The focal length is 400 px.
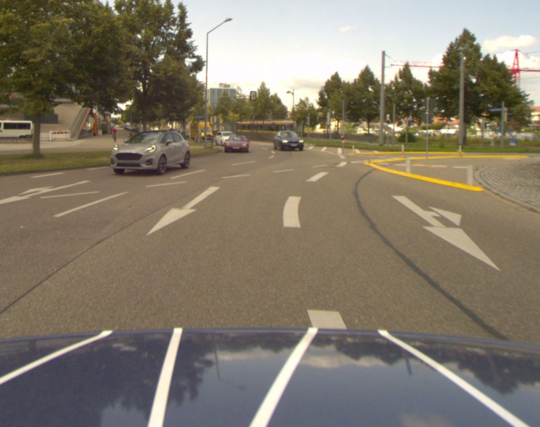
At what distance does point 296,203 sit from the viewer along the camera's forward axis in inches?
367

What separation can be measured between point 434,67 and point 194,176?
53.7 meters

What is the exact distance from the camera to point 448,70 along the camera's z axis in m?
54.4

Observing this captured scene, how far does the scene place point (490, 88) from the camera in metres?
51.8

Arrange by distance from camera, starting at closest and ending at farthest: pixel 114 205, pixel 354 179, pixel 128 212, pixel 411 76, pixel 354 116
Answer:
pixel 128 212
pixel 114 205
pixel 354 179
pixel 411 76
pixel 354 116

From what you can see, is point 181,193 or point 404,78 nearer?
point 181,193

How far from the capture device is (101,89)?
1908 cm

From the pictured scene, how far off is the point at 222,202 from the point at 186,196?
1.49m

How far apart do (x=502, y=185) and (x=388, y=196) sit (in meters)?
4.04

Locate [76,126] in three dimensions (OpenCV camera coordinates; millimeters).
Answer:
(-23646, -10143, 44477)

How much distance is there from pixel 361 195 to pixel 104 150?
22676mm

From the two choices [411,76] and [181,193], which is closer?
[181,193]

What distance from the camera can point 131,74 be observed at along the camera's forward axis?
2155cm

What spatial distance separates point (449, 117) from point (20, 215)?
2475 inches

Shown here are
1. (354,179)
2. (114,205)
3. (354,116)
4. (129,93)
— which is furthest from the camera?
(354,116)

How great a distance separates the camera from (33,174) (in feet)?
42.2

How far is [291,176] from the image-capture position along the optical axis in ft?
47.6

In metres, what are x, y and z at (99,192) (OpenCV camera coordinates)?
(-4.52, -0.47, 10.02)

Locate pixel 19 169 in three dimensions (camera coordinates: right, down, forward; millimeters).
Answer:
(-9756, -1482, 13915)

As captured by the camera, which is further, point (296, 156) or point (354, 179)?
point (296, 156)

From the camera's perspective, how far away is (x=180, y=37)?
996 inches

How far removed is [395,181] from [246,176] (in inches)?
181

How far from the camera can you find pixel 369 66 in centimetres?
7359
